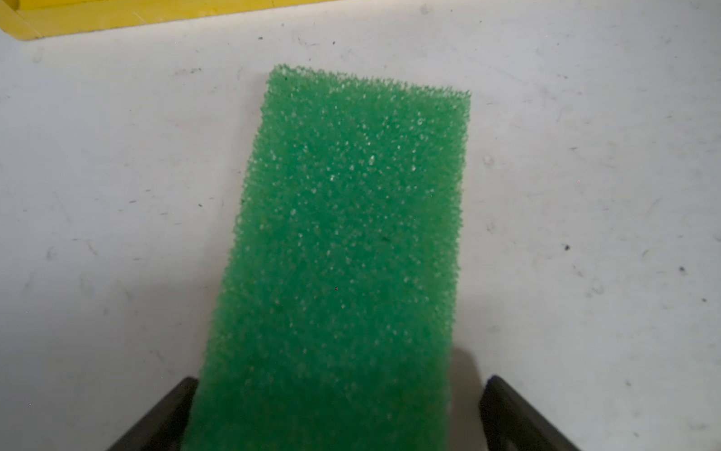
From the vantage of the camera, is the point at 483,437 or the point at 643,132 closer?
the point at 483,437

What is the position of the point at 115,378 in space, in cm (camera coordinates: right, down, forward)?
(-8.0, 4.7, 9.6)

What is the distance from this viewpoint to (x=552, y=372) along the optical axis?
106mm

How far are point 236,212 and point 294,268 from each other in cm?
3.8

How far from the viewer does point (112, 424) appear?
0.093m

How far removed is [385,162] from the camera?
98mm

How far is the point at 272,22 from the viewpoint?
5.03 inches

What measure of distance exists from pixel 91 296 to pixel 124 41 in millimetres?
100

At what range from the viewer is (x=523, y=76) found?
0.423 ft

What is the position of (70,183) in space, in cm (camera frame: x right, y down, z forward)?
(-11.0, -1.5, 10.7)

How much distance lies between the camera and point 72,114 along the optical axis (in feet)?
0.371

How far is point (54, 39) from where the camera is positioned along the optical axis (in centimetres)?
12.0

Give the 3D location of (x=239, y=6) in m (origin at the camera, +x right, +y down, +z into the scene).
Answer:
(-0.052, -0.088, 0.125)

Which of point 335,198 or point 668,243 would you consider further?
point 668,243

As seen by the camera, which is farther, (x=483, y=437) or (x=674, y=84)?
(x=674, y=84)

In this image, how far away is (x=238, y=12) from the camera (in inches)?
5.03

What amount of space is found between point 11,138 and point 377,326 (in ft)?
0.509

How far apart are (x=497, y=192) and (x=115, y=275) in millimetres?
141

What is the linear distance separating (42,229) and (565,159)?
197 millimetres

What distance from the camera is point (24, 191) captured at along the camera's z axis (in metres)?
0.105

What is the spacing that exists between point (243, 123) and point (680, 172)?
6.63 inches
